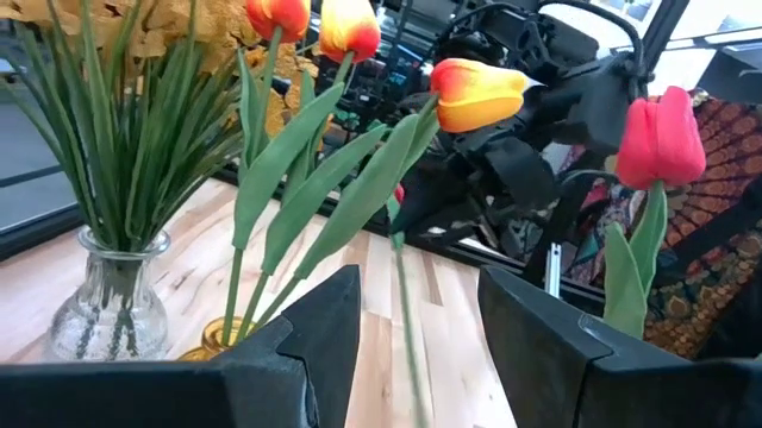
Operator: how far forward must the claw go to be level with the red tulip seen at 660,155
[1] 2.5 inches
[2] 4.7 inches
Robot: [1] 2.5 inches
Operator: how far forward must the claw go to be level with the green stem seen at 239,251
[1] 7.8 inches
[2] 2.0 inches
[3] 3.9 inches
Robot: [3] 3.9 inches
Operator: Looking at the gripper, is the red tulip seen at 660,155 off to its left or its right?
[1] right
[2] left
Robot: [1] right
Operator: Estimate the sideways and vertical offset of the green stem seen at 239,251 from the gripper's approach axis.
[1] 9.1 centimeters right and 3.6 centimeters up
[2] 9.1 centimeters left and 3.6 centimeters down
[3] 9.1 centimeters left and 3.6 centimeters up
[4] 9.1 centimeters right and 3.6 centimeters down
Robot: [2] 9.1 centimeters left and 3.6 centimeters down
